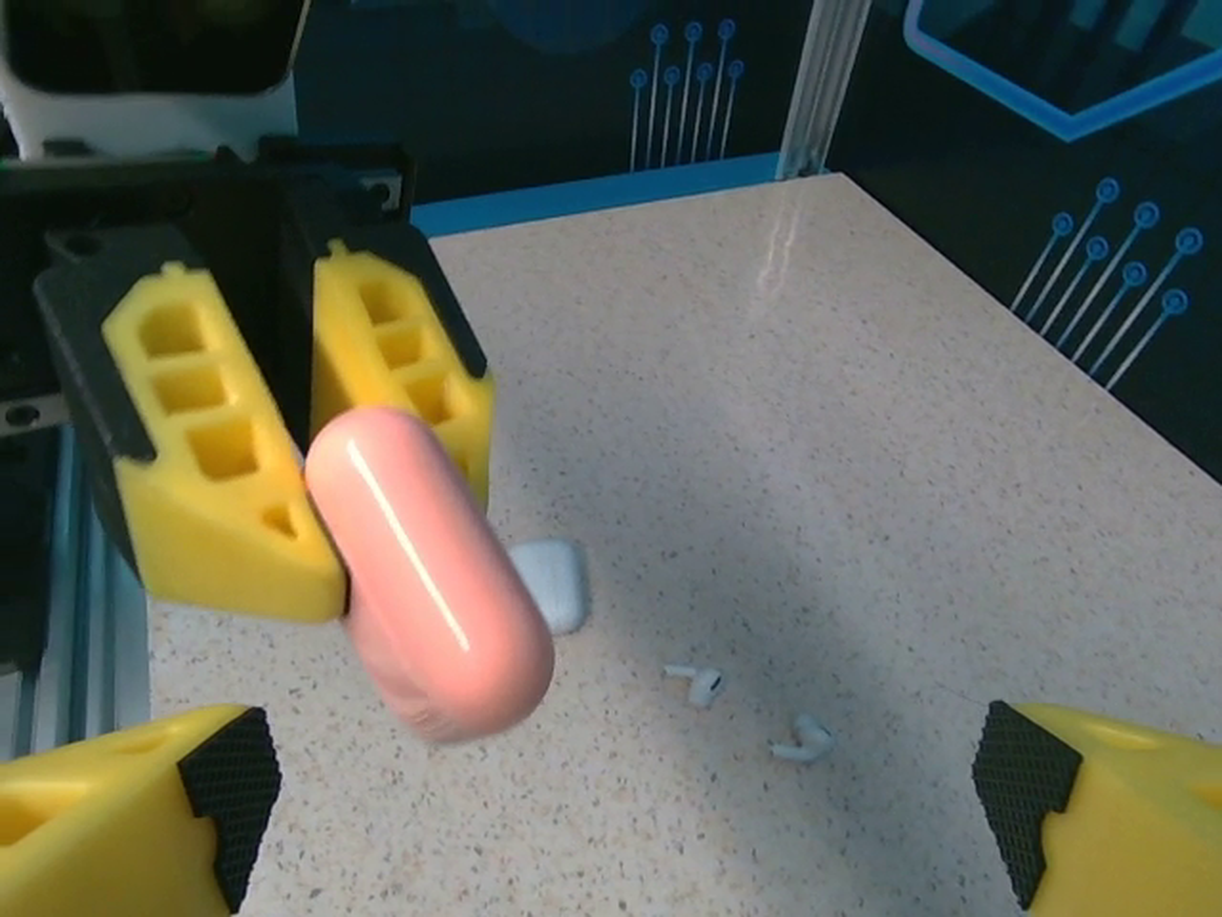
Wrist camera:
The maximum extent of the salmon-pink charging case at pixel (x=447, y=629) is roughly 5.7 centimeters.
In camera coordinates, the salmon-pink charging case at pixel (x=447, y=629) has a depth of 11.5 centimeters.
